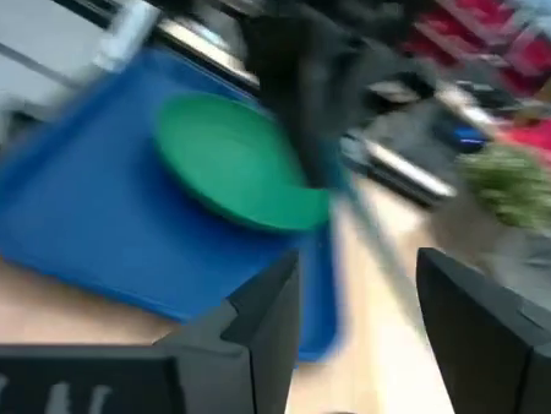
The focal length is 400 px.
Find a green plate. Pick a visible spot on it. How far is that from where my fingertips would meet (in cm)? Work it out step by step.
Where the fingertips would meet: pixel (358, 262), depth: about 10.9 cm
Green plate: pixel (227, 152), depth: about 54.5 cm
Ahead = object depth - fingertip depth = 54.5 - 10.9 = 43.6 cm
Right of the fingertips: about -13.8 cm
Down from the fingertips: about -7.7 cm
Distance = sqrt(ahead^2 + right^2 + down^2) = sqrt(43.6^2 + (-13.8)^2 + (-7.7)^2) = 46.4 cm
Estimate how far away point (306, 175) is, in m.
0.188
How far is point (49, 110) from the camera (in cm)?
40.8
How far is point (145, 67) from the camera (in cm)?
58.9
